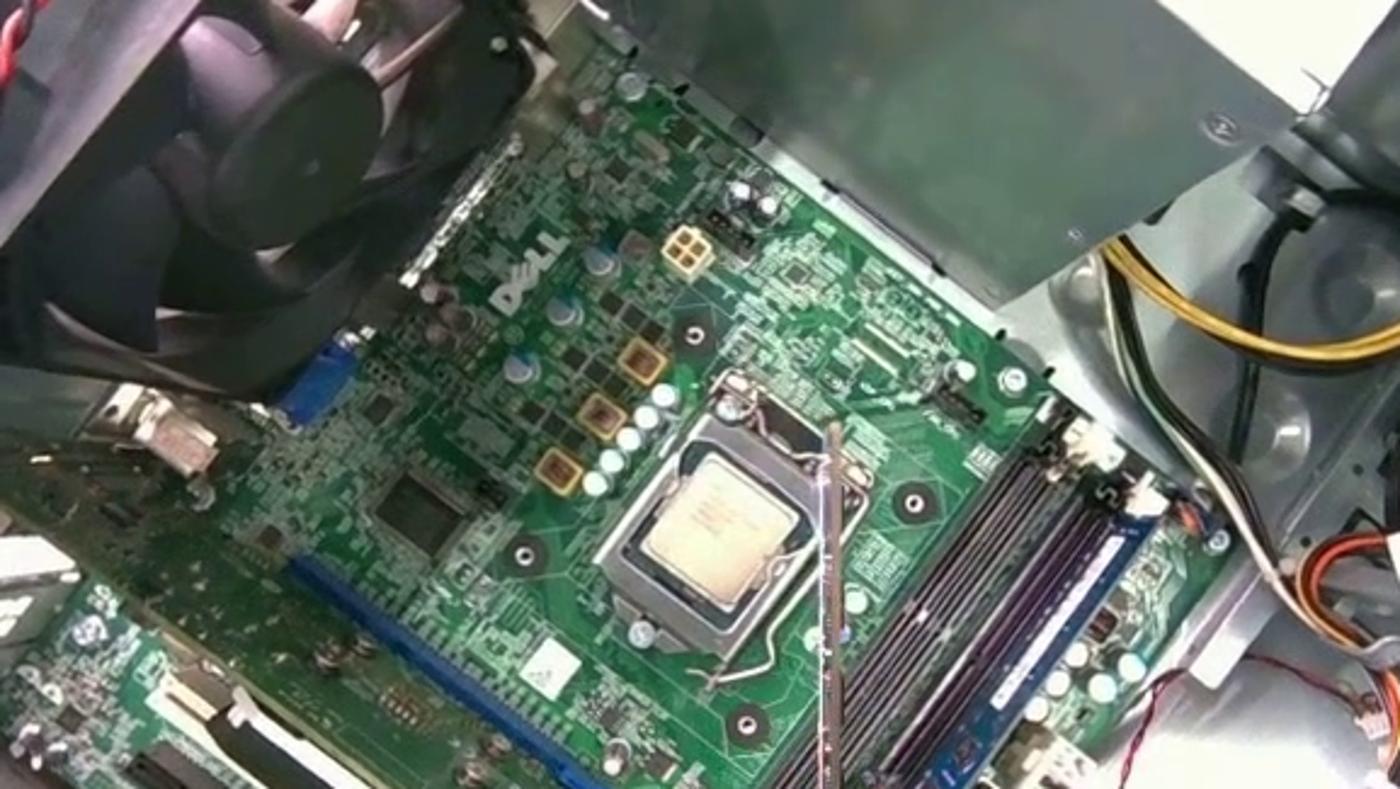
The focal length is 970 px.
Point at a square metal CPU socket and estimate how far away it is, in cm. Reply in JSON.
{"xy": [714, 542], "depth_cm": 25.6}
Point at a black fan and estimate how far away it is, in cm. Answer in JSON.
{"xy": [268, 173], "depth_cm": 15.6}
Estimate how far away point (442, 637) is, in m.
0.26
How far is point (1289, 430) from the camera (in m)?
0.28
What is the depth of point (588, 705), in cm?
25.9
